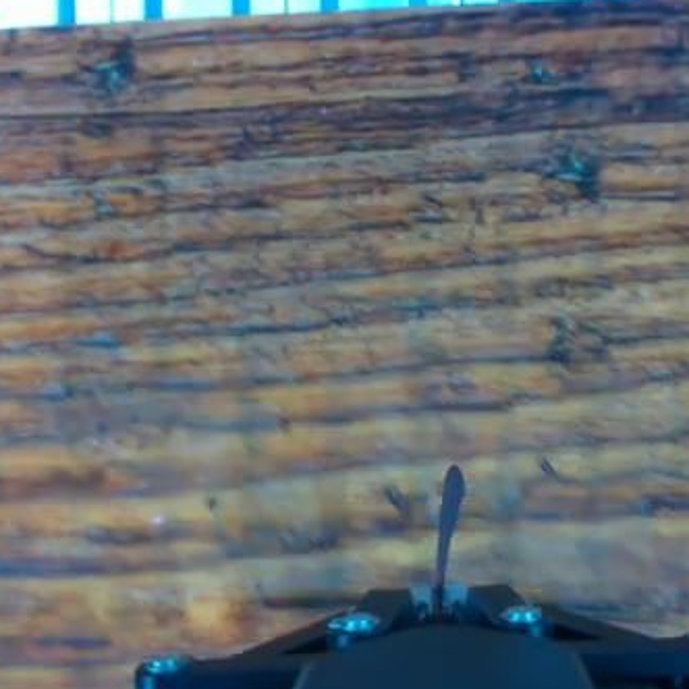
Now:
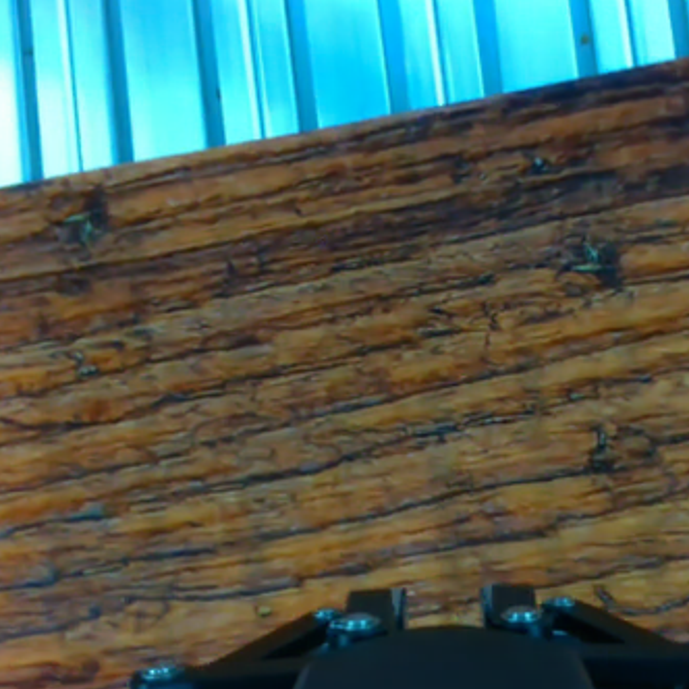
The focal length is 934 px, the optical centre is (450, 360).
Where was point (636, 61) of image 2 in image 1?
out of view
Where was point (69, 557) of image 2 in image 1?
[81, 376]
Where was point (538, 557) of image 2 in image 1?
[493, 426]
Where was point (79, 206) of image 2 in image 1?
[108, 54]
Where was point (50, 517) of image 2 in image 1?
[65, 339]
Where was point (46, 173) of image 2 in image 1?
[79, 18]
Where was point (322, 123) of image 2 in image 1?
[343, 5]
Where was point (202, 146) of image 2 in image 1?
[228, 12]
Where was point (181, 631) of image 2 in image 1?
[179, 453]
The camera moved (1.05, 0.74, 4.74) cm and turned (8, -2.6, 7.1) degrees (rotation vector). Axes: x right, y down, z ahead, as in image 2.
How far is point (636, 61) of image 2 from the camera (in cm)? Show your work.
In image 1: out of view, so can't triangulate
Depth by eye ≈ 38.9 cm
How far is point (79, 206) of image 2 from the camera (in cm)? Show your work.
In image 1: (108, 54)
Lens distortion: small
With the camera's turn undone = (108, 54) rotated by (-8, 2.6, -7.1) degrees = (140, 236)
Shift in x = 140 − 79 = 61 px
Pixels from centre = 140 − 450 = -310 px
Depth = (focal length × move right − pixels from centre × move ahead) / shift = (934 × 1.05 − (-310) × 4.74) / 61 = (980.7 − (-1469.4)) / 61 = 2450.1 / 61 = 40.2 cm
